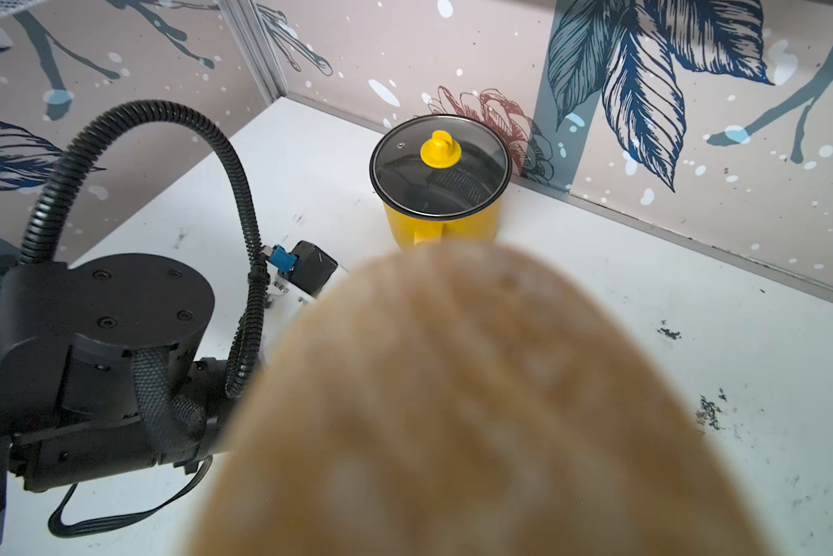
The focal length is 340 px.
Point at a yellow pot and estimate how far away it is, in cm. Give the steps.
Pixel: (439, 160)
Edges: (374, 186), (511, 172)
Size in the image = sqrt((511 - 374)^2 + (186 - 172)^2) = 138 px
Actual size ≈ 16.4 cm
Depth = focal length * actual size / size in the image = 340 * 16.4 / 138 = 40.4 cm
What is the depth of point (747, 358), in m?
0.423
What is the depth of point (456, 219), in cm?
37.9
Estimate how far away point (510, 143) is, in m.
0.577
